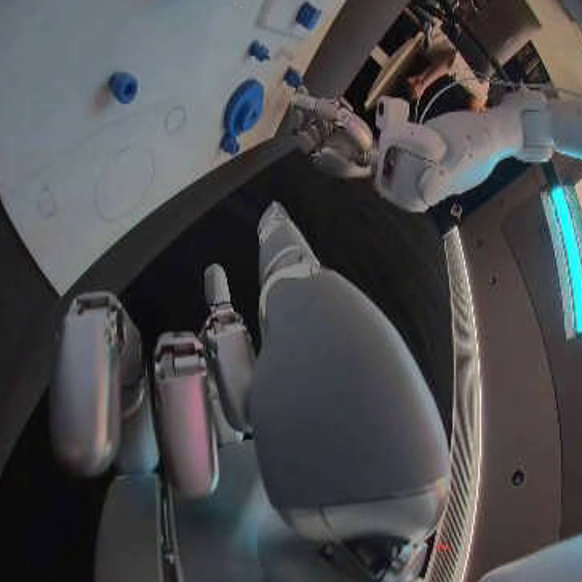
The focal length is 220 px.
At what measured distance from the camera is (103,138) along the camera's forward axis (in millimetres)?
99

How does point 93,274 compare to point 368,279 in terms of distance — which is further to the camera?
point 368,279

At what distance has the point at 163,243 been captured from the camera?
294 millimetres

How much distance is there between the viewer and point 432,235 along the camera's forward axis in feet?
7.01

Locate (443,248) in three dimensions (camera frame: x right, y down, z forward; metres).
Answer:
(1.841, -0.435, 2.240)

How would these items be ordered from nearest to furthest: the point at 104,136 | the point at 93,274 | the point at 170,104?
the point at 104,136 < the point at 170,104 < the point at 93,274

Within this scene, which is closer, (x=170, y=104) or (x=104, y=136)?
(x=104, y=136)

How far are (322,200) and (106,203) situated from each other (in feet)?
3.93

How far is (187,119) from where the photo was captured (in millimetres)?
169

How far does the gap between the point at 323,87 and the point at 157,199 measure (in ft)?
1.41

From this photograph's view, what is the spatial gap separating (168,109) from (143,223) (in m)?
0.12

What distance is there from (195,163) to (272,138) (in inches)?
8.96

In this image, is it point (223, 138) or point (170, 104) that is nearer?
point (170, 104)

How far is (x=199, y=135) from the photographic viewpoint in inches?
7.95

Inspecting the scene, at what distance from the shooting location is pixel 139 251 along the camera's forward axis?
0.807 ft

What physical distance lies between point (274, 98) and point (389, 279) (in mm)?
1211

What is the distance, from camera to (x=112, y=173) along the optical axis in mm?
127

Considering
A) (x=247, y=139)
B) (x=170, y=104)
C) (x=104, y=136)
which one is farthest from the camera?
(x=247, y=139)

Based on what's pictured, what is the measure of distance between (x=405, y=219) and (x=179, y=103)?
2.08m

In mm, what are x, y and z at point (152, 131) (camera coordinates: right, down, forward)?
(-113, -110, 141)

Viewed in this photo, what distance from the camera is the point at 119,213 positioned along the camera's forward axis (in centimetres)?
16.1

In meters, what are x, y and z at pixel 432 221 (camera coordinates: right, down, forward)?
(1.779, -0.721, 2.363)

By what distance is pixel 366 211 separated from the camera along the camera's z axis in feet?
4.81
